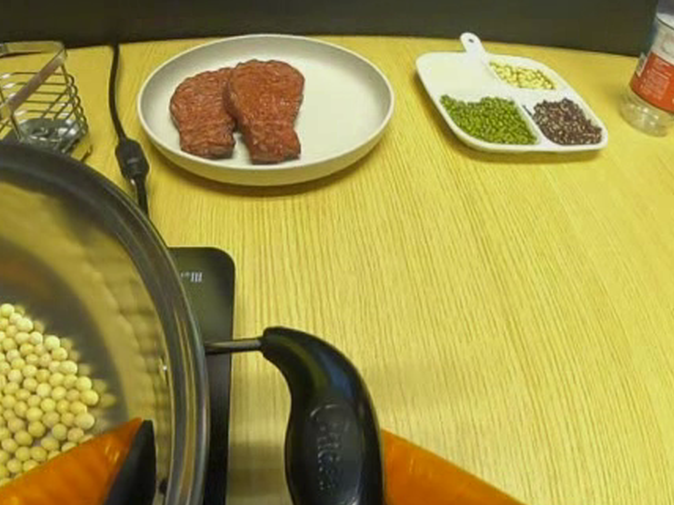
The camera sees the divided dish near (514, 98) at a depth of 16 in.
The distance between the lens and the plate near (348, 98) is 16 in.
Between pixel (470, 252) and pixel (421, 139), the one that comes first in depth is pixel (470, 252).
